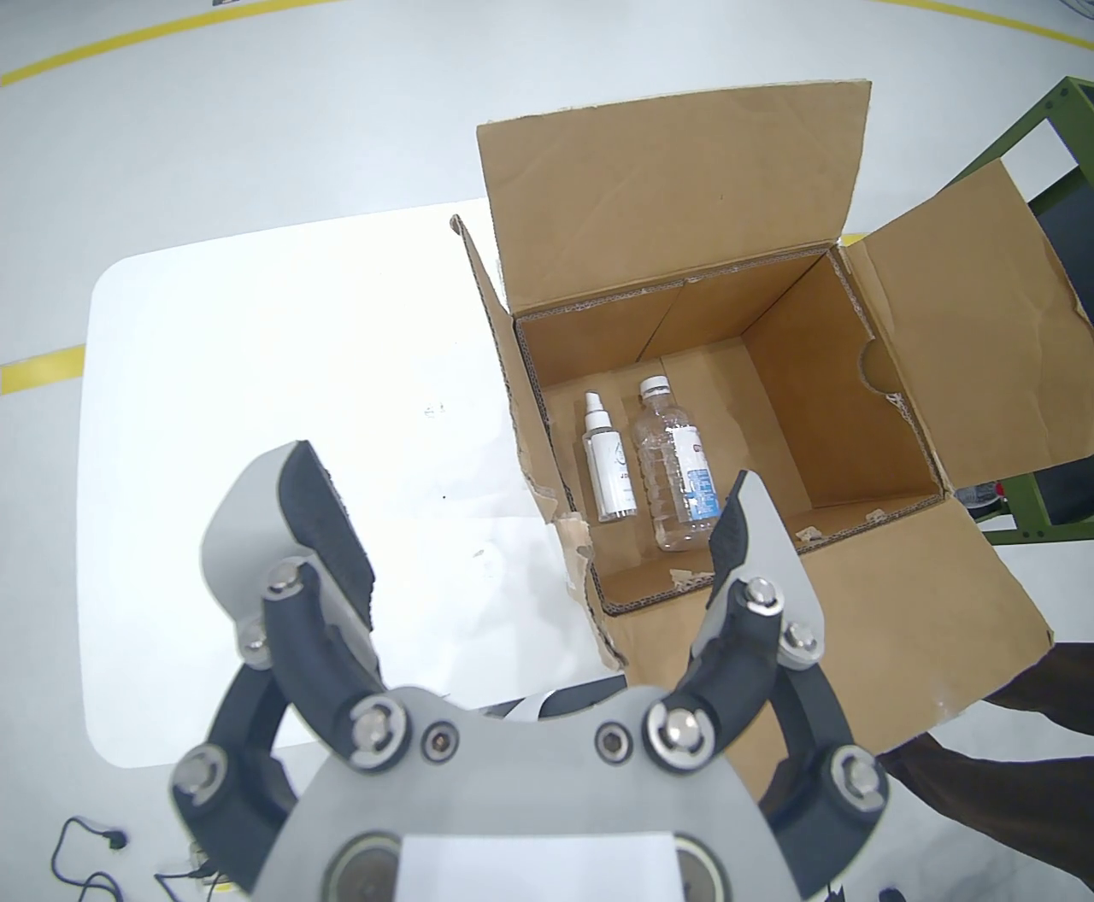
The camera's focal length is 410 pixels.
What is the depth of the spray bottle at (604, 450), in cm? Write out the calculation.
True span ~ 13.7 cm
Opposite edges: (592, 392), (619, 519)
Span in the image = sqrt((619 - 592)**2 + (519 - 392)**2) = 130 px
Depth = focal length * true span / span in the image = 410 * 13.7 / 130 = 43.2 cm
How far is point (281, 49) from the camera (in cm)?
135.3
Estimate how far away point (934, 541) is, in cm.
28.4
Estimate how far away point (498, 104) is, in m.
1.34
